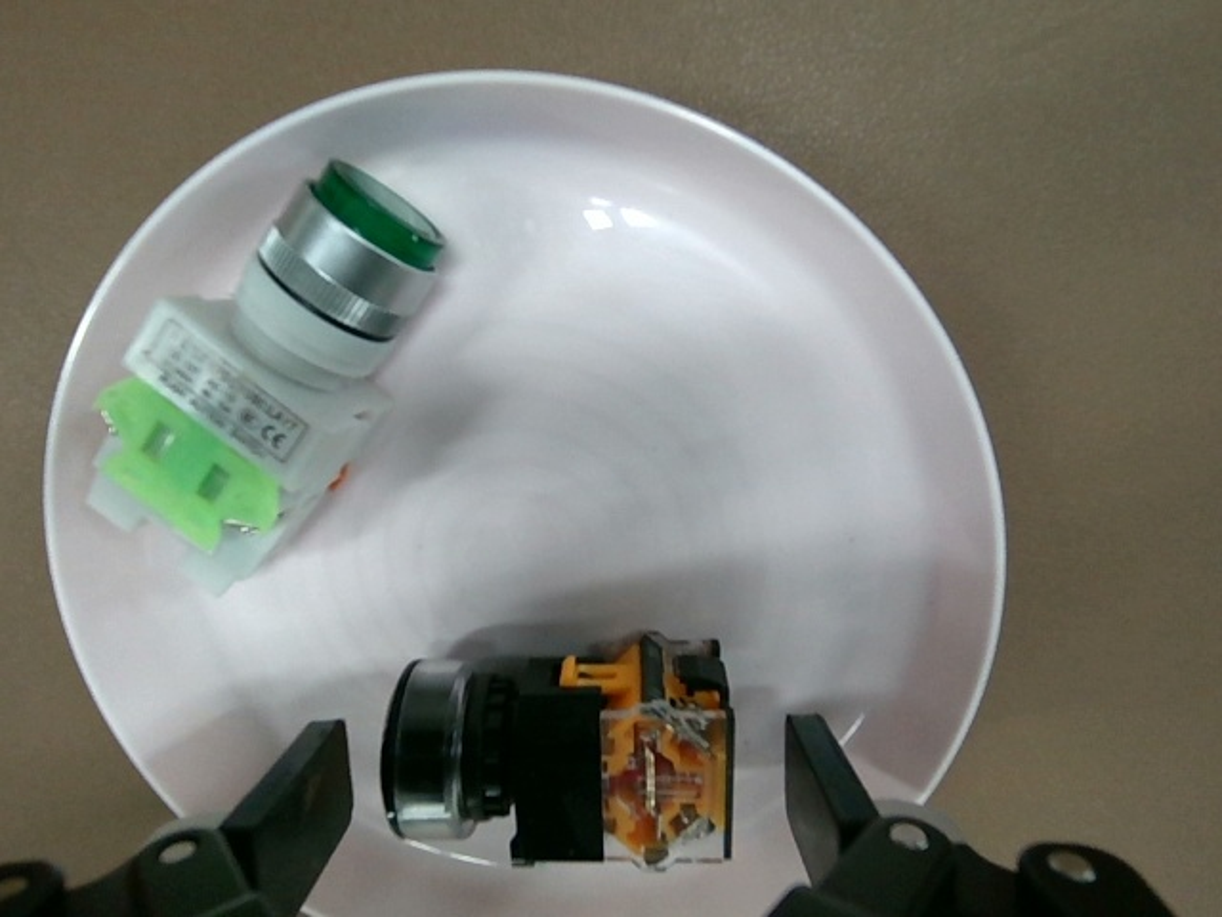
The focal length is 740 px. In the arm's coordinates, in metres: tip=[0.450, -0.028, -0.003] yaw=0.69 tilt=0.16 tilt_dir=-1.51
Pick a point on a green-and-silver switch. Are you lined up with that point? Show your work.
Green-and-silver switch: at (268, 411)
Going straight down, the gripper lands at: (566, 730)
Error right in the image ≈ -0.045 m
Error up in the image ≈ 0.076 m
Image right, in the arm's axes = (cos(yaw), sin(yaw)) = (cos(0.69), sin(0.69)) = (0.771, 0.637)
Image up, in the arm's axes = (-sin(yaw), cos(yaw)) = (-0.637, 0.771)
Move = error right × image right + error up × image up = -0.045 × (0.771, 0.637) + 0.076 × (-0.637, 0.771) = (-0.083, 0.030) m
Target = tip + move = (0.450, -0.028) + (-0.083, 0.030) = (0.367, 0.002) m
Distance to move = √((-0.083)² + 0.030²) = 0.088 m
Lined up (within 0.02 m)? 0.088 ≥ 0.02, so no
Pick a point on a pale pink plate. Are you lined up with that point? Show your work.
Pale pink plate: at (669, 384)
Going straight down, the gripper lands at: (566, 730)
Error right in the image ≈ 0.022 m
Error up in the image ≈ 0.077 m
Image right, in the arm's axes = (cos(yaw), sin(yaw)) = (cos(0.69), sin(0.69)) = (0.771, 0.637)
Image up, in the arm's axes = (-sin(yaw), cos(yaw)) = (-0.637, 0.771)
Move = error right × image right + error up × image up = 0.022 × (0.771, 0.637) + 0.077 × (-0.637, 0.771) = (-0.032, 0.073) m
Target = tip + move = (0.450, -0.028) + (-0.032, 0.073) = (0.418, 0.045) m
Distance to move = √((-0.032)² + 0.073²) = 0.080 m
Lined up (within 0.02 m)? 0.080 ≥ 0.02, so no
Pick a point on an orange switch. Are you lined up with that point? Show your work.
Orange switch: at (556, 767)
Going straight down, the gripper lands at: (566, 730)
Error right in the image ≈ 0.001 m
Error up in the image ≈ 0.008 m, after correcting for the viewing angle (in raw pixels, the point is below the landing spot)
Image right, in the arm's axes = (cos(yaw), sin(yaw)) = (cos(0.69), sin(0.69)) = (0.771, 0.637)
Image up, in the arm's axes = (-sin(yaw), cos(yaw)) = (-0.637, 0.771)
Move = error right × image right + error up × image up = 0.001 × (0.771, 0.637) + 0.008 × (-0.637, 0.771) = (-0.004, 0.007) m
Target = tip + move = (0.450, -0.028) + (-0.004, 0.007) = (0.446, -0.021) m
Distance to move = √((-0.004)² + 0.007²) = 0.008 m
Lined up (within 0.02 m)? 0.008 < 0.02, so yes
